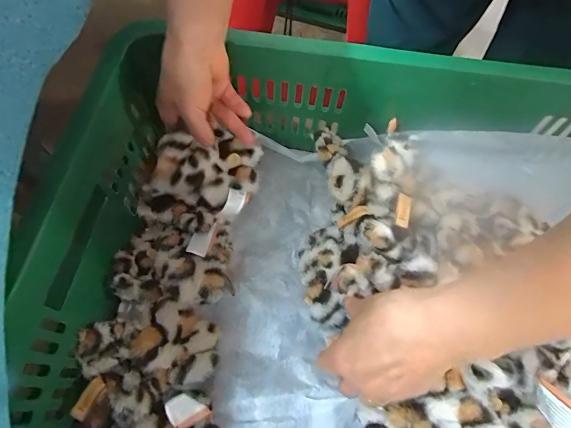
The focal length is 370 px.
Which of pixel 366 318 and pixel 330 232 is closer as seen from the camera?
pixel 366 318

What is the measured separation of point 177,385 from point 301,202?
22.6 cm

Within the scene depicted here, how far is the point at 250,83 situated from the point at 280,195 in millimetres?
124

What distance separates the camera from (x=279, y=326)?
1.180ft

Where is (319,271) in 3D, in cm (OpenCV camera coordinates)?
(3.2, 5.5, 35.0)

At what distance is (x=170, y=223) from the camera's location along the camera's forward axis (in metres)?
0.383

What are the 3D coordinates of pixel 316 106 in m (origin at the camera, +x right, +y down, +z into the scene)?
(0.033, -0.113, 0.383)

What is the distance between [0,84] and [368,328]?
0.269m

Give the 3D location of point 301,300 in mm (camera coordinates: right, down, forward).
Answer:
(16, 88, 373)

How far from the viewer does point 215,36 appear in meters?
0.292

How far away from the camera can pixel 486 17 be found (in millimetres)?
474

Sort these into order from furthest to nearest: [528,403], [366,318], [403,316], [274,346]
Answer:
[274,346] > [528,403] > [366,318] > [403,316]

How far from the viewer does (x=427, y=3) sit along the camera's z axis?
42.4cm

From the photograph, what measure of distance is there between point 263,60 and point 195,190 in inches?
5.62

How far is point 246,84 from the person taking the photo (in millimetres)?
372

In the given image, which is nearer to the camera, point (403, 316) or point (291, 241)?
point (403, 316)

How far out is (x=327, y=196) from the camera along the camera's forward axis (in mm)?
434

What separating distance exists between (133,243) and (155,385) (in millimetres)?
138

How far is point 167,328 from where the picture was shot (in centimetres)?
33.1

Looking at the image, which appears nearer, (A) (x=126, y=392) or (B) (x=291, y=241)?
(A) (x=126, y=392)

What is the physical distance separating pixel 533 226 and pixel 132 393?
413 mm

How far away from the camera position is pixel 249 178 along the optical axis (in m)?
0.389

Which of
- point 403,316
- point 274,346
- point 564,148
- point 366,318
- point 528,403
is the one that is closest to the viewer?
point 403,316
